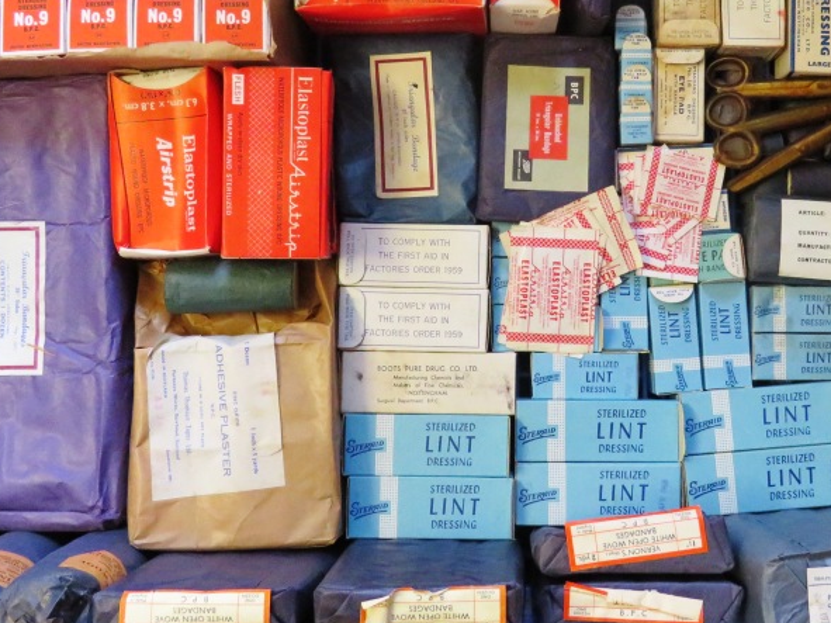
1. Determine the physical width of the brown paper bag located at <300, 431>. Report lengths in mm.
94
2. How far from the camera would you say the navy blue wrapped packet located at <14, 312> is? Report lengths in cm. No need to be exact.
45
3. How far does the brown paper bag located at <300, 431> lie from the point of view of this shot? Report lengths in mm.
445
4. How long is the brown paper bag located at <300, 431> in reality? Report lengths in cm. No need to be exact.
13
